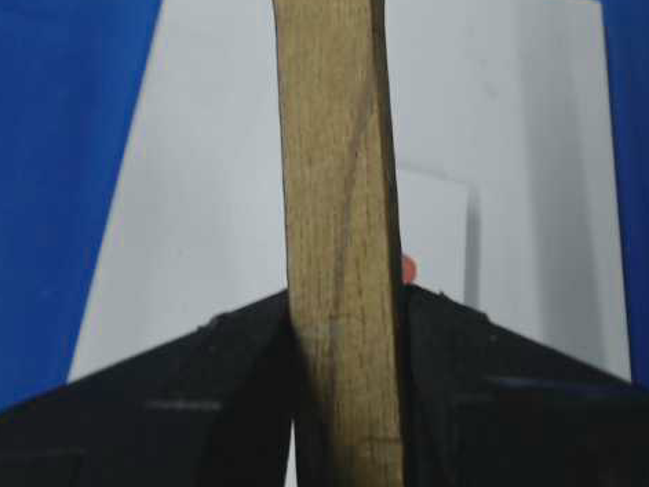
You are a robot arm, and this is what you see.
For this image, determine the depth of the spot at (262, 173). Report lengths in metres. 0.385 metres
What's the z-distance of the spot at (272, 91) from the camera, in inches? 16.0 inches
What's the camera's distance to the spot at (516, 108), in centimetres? 43.9 centimetres
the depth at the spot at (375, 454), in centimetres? 12.7 centimetres
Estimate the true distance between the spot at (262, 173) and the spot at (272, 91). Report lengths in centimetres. 4.4 centimetres
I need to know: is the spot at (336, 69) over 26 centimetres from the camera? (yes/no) No
